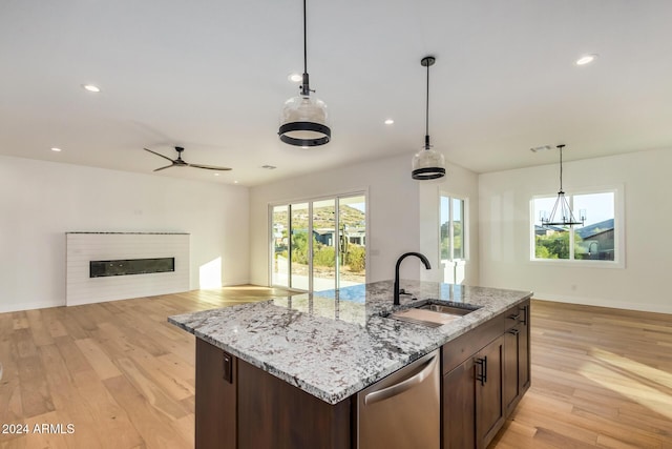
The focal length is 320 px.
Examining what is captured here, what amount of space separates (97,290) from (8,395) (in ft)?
13.8

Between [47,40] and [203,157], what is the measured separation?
3.36 meters

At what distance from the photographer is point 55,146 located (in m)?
4.98

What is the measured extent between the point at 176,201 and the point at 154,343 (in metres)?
4.52

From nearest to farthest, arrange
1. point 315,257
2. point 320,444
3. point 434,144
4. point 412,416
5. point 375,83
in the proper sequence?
point 320,444, point 412,416, point 375,83, point 434,144, point 315,257

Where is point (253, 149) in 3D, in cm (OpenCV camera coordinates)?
(-133, -120, 515)

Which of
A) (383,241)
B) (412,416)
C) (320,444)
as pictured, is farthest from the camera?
(383,241)

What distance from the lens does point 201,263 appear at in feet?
26.1

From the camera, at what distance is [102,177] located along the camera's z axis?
21.6 feet

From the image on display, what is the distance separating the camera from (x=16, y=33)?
7.19 ft

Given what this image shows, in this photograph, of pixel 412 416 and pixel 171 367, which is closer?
pixel 412 416

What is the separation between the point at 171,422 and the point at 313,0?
296cm

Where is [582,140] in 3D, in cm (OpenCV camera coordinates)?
(365, -125, 475)

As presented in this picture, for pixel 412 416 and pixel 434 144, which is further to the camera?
pixel 434 144

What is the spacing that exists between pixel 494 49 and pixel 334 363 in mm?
2522

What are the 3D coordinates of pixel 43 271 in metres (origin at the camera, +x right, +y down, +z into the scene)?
(-5.42, 0.88, 5.94)

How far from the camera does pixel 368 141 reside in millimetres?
4723

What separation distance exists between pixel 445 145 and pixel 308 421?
15.4ft

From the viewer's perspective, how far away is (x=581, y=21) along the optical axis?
82.7 inches

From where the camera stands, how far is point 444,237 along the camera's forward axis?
6.14 meters

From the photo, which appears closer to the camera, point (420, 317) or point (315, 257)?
point (420, 317)

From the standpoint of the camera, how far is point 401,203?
552 centimetres

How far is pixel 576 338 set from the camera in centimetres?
408
